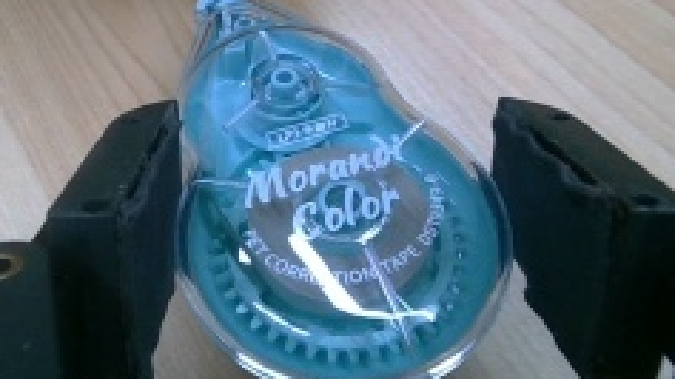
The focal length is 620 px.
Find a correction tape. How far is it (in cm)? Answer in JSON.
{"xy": [337, 243], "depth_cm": 8.1}
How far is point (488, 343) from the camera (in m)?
0.121
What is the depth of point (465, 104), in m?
0.147
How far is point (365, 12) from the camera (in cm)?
16.0
